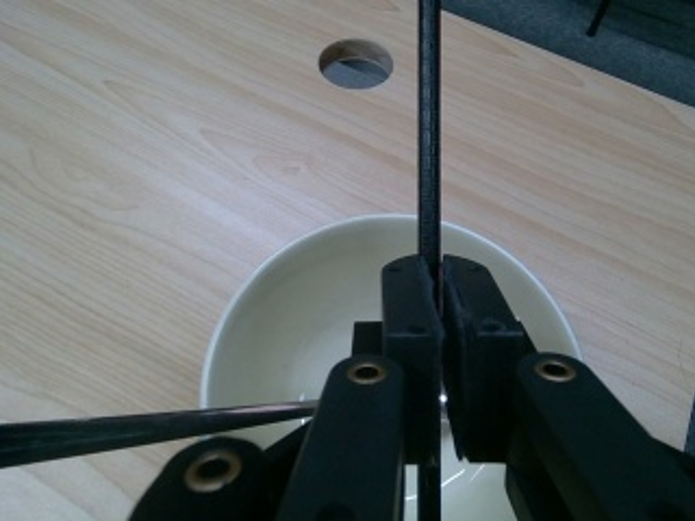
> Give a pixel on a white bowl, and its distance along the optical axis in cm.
(289,315), 18 cm
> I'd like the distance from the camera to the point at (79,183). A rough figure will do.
~27 cm
